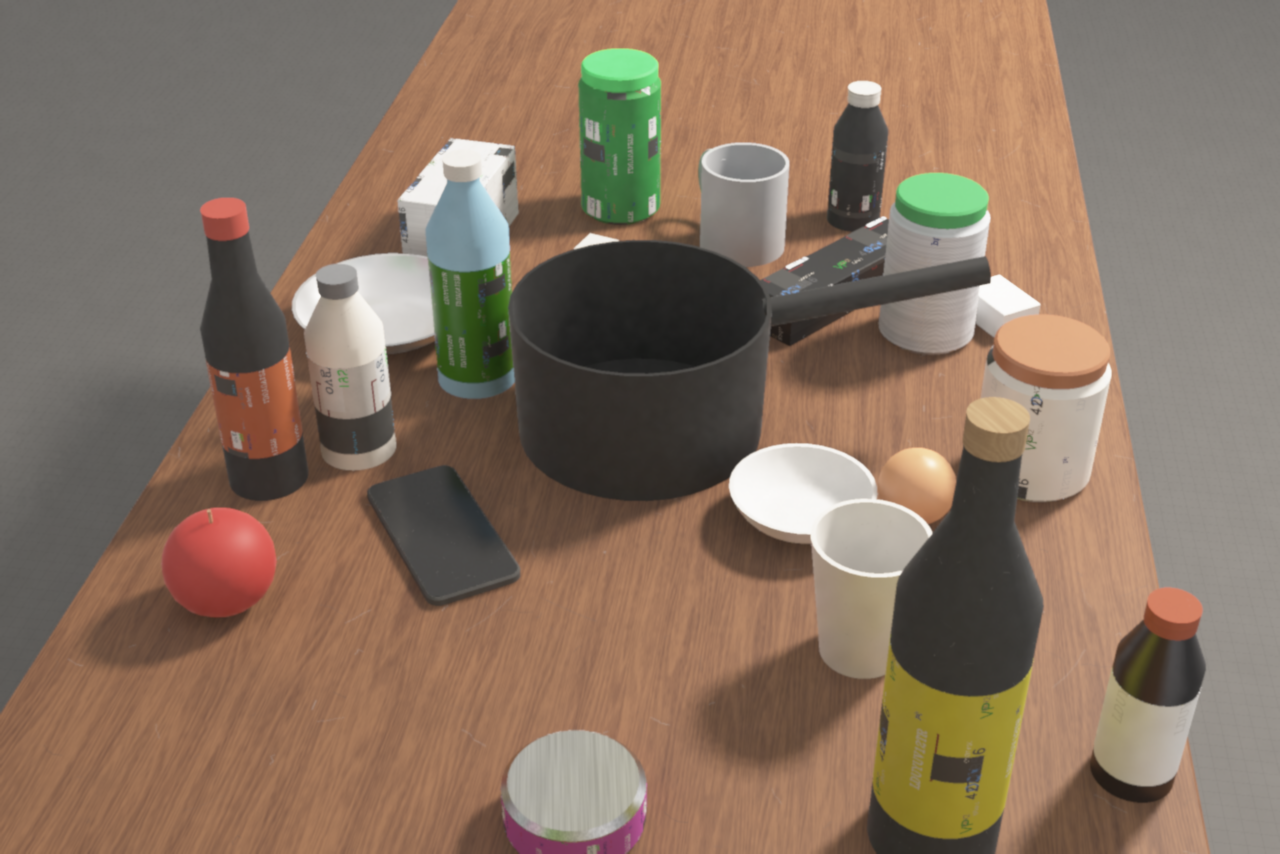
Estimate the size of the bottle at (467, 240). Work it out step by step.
Real span ≈ 20.7 cm
Endpoints: (460, 149), (480, 397)
Span in pixels = √((480 − 460)² + (397 − 149)²) = 249 px
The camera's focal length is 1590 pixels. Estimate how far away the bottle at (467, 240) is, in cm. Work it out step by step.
Distance = focal length × real span ÷ span in pixels = 1590 × 20.7 ÷ 249 = 132.2 cm
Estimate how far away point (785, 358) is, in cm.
135.5
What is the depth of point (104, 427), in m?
2.622
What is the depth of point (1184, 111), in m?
3.634
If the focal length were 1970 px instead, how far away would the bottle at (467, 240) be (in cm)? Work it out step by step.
Distance = focal length × real span ÷ span in pixels = 1970 × 20.7 ÷ 249 = 163.8 cm
